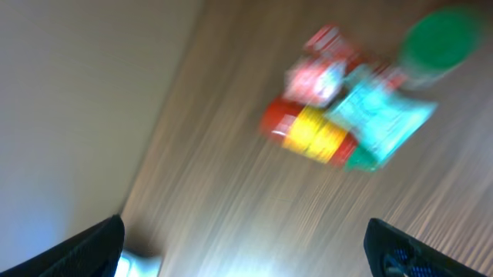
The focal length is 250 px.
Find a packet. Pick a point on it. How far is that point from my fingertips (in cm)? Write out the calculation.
Where the fingertips would meet: pixel (243, 229), depth ≈ 9.5 cm
Packet: pixel (382, 116), depth ≈ 35.6 cm
Forward = object depth - fingertip depth = 35.6 - 9.5 = 26.1 cm
Right of the fingertips ≈ 19.8 cm
Down from the fingertips ≈ -6.5 cm
Straight-line distance = sqrt(forward^2 + right^2 + down^2) = sqrt(26.1^2 + 19.8^2 + (-6.5)^2) = 33.4 cm
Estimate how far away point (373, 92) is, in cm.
37.1
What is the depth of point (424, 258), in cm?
6.5
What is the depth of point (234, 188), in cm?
46.5
